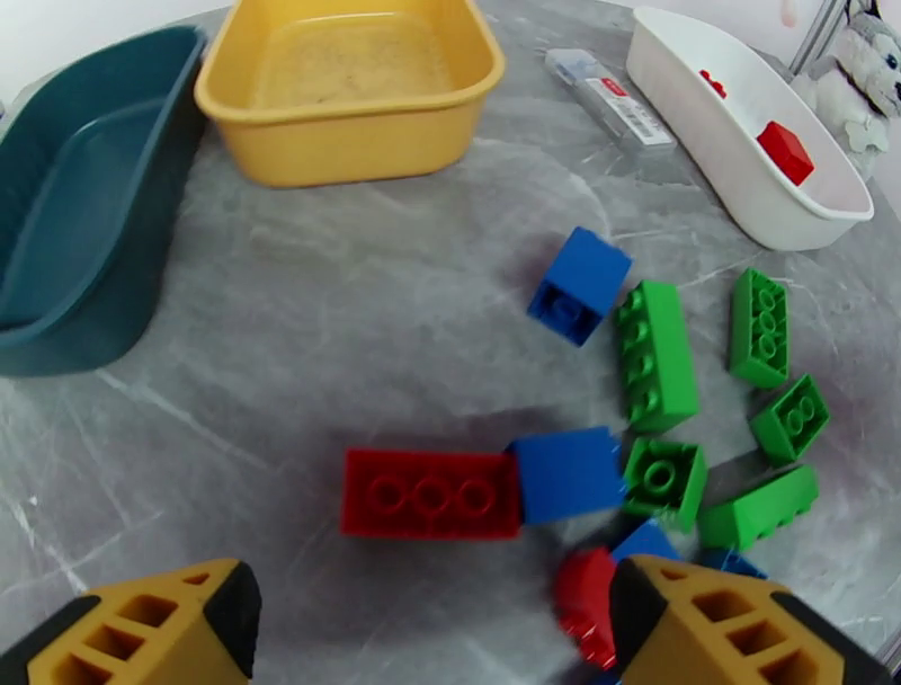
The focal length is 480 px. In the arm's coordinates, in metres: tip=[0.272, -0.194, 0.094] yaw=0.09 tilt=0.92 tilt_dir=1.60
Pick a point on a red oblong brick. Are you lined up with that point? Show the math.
Red oblong brick: at (430, 494)
Spot straight below the gripper: (422, 573)
Gap right in the image ≈ 0.002 m
Gap up in the image ≈ 0.030 m
Image right, in the arm's axes = (cos(yaw), sin(yaw)) = (cos(0.09), sin(0.09)) = (0.996, 0.090)
Image up, in the arm's axes = (-sin(yaw), cos(yaw)) = (-0.090, 0.996)
Move = gap right × image right + gap up × image up = 0.002 × (0.996, 0.090) + 0.030 × (-0.090, 0.996) = (-0.001, 0.030) m
Target = tip + move = (0.272, -0.194) + (-0.001, 0.030) = (0.271, -0.164) m
Distance to move = √((-0.001)² + 0.030²) = 0.030 m
Lined up (within 0.02 m)? 0.030 ≥ 0.02, so no
